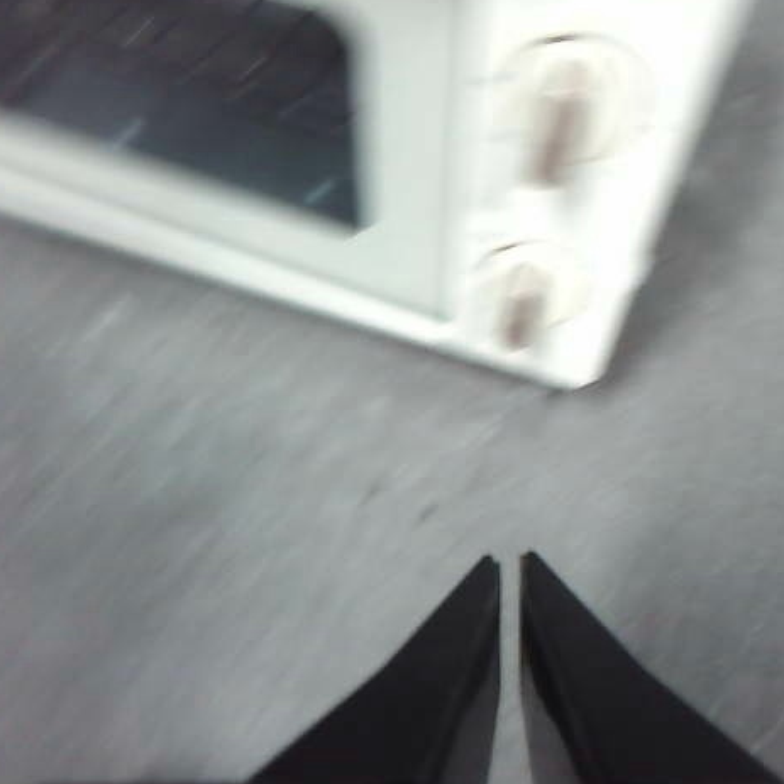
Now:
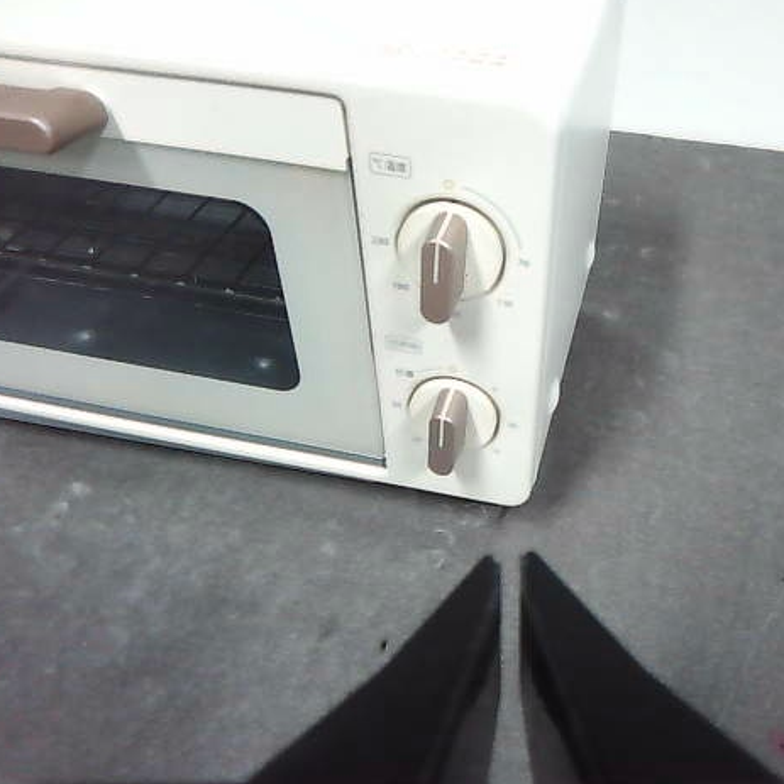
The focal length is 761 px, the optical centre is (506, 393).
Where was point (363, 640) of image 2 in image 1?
[409, 504]
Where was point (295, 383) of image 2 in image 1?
[357, 228]
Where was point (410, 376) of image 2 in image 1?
[492, 239]
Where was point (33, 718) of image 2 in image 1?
[73, 547]
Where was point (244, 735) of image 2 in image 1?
[287, 586]
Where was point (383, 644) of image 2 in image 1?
[430, 510]
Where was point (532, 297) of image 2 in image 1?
[648, 170]
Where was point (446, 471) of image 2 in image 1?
[513, 348]
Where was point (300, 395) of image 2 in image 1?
[362, 242]
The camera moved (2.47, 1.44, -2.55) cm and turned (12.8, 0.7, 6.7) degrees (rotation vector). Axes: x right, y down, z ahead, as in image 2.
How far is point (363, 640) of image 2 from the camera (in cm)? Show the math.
Match in image 1: (409, 504)
Lens distortion: small
Corrected for the turn = (409, 504) rotated by (-12.8, -0.7, -6.7) degrees = (418, 699)
Parallax in y = 699 − 640 = 59 px
Pixels from centre = 699 − 393 = 306 px
Depth = (focal length × move down − pixels from centre × move ahead) ÷ parallax = (761 × 1.44 − 306 × (-2.55)) ÷ 59 = (1095.84 − (-780.3)) ÷ 59 = 1876.14 ÷ 59 = 31.8 cm
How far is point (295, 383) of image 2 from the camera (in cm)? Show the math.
Match in image 1: (357, 228)
Lens distortion: small
Corrected for the turn = (357, 228) rotated by (-12.8, -0.7, -6.7) degrees = (342, 419)
Parallax in x = 342 − 295 = 47 px
Pixels from centre = 342 − 506 = -164 px
Depth = (focal length × move right − pixels from centre × move ahead) ÷ parallax = (761 × 2.47 − (-164) × (-2.55)) ÷ 47 = (1879.67 − 418.2) ÷ 47 = 1461.47 ÷ 47 = 31.1 cm
